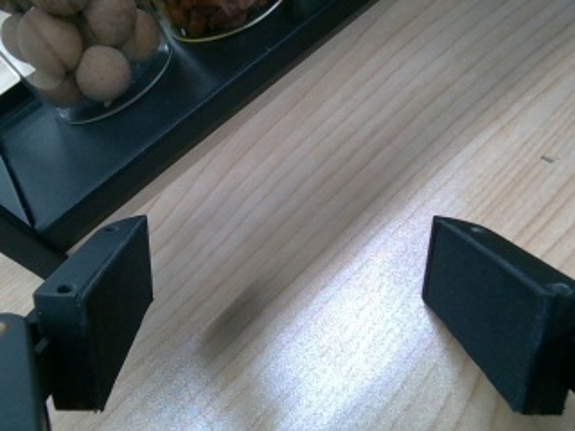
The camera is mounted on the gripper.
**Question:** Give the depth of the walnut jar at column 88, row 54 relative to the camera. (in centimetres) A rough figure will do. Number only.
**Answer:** 24

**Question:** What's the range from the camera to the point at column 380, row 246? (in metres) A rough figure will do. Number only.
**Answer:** 0.18

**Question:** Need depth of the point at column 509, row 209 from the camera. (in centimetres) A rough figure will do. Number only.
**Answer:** 18

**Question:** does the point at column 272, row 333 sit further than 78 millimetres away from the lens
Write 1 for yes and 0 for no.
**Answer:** 1

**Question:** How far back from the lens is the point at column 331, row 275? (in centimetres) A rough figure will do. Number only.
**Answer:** 18

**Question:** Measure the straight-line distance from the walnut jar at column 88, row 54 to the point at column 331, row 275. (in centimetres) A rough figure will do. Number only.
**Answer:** 20

